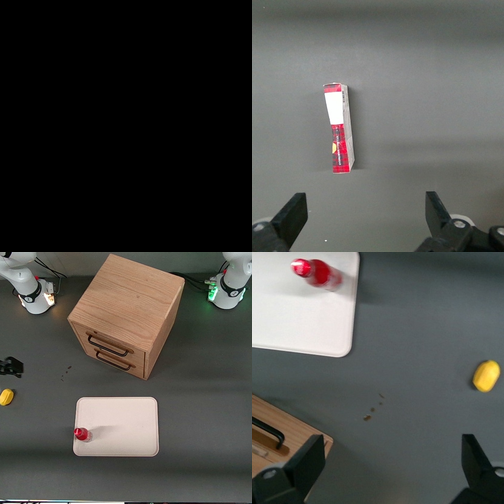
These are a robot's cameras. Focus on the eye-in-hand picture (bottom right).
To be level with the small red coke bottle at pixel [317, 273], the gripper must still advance 11.0 inches.
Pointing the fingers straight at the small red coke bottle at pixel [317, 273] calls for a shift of 5.8 inches to the left and 6.7 inches up.
